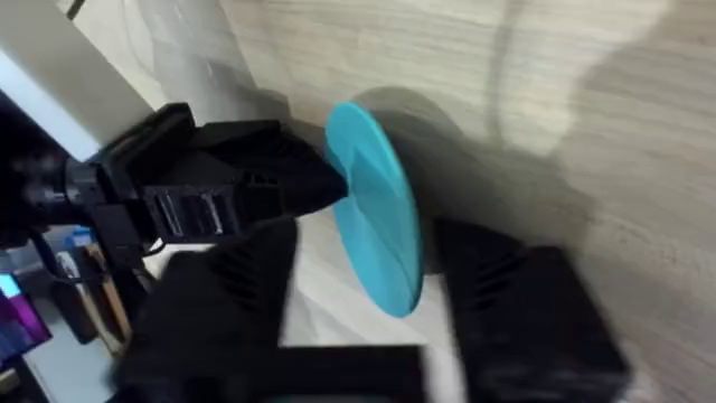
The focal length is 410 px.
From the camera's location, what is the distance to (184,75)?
34.0 cm

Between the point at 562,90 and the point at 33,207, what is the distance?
0.957ft

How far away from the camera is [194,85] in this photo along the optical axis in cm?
33.7

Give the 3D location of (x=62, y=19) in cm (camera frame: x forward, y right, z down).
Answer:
(22.6, -16.7, -9.8)

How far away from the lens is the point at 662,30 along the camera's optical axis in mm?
130

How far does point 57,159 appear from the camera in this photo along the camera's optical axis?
9.32 inches

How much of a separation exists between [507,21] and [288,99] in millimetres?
149

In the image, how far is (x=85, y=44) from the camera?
23.4 centimetres

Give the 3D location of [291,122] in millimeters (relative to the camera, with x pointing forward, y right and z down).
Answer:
(273, -48, -49)

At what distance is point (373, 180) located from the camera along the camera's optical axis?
0.21 meters

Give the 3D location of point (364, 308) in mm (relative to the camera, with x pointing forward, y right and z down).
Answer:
(307, 1, 85)

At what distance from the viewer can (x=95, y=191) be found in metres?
0.20

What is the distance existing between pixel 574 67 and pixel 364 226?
13.2 cm

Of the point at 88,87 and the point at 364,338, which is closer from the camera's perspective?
the point at 88,87

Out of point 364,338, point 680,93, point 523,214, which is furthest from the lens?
point 364,338

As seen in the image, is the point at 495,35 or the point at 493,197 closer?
the point at 495,35

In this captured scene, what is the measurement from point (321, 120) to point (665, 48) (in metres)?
0.17

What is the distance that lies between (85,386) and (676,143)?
128.01 inches

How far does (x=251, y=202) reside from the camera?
0.703 feet

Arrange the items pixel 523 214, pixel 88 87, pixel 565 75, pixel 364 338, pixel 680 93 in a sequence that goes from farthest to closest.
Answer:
pixel 364 338
pixel 88 87
pixel 523 214
pixel 565 75
pixel 680 93

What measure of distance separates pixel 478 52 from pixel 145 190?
173mm

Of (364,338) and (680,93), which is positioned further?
(364,338)

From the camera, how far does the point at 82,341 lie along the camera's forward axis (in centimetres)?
249.1
